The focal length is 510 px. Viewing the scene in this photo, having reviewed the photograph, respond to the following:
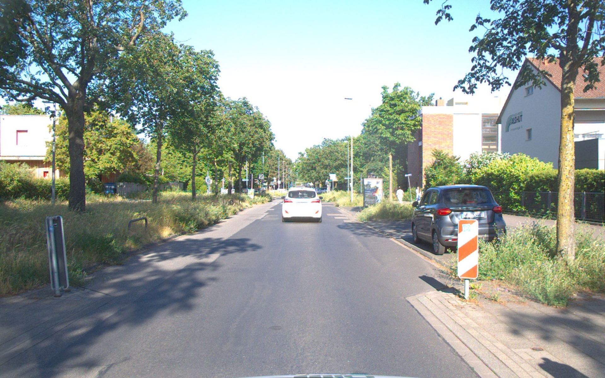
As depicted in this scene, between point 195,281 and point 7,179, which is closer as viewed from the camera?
point 195,281

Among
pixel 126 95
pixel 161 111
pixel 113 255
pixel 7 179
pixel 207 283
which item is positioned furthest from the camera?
pixel 7 179

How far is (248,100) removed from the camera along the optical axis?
50.6m

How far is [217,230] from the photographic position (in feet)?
62.1

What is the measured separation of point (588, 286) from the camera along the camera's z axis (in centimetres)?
729

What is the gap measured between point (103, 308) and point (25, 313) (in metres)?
0.91

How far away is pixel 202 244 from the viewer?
1426 centimetres

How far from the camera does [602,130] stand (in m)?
29.2

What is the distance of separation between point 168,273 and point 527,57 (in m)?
8.85

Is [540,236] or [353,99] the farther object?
[353,99]

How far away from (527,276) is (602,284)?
1293mm

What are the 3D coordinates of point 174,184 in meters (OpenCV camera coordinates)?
(-16.82, -0.15, 64.45)

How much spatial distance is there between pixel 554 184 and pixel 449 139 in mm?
38546

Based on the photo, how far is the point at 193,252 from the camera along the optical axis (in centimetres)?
1240

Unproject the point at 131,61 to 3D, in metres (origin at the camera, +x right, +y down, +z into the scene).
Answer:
(-5.34, -3.60, 15.42)

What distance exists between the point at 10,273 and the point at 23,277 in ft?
0.79

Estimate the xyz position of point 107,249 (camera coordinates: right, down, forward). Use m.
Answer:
(-4.22, 1.27, 10.77)

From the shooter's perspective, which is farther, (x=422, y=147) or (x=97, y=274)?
(x=422, y=147)

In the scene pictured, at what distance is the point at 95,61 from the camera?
52.2 ft

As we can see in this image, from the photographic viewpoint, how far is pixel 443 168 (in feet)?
126

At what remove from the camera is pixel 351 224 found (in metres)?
21.4

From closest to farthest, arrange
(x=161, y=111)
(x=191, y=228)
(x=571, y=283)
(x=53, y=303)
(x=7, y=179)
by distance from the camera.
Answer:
1. (x=53, y=303)
2. (x=571, y=283)
3. (x=191, y=228)
4. (x=161, y=111)
5. (x=7, y=179)

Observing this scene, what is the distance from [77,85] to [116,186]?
31957 millimetres
